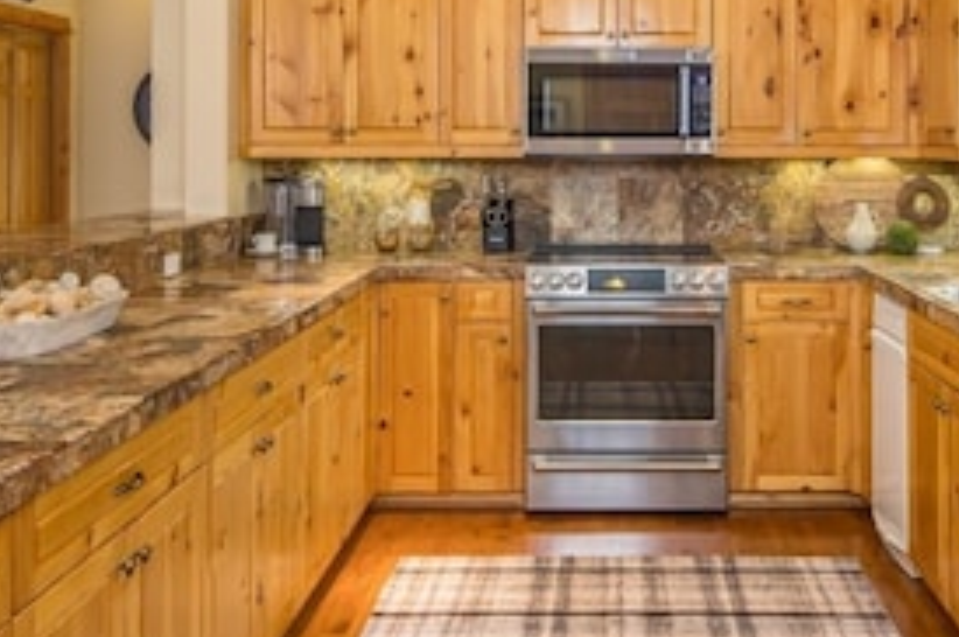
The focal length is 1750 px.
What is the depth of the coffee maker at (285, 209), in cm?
668.8
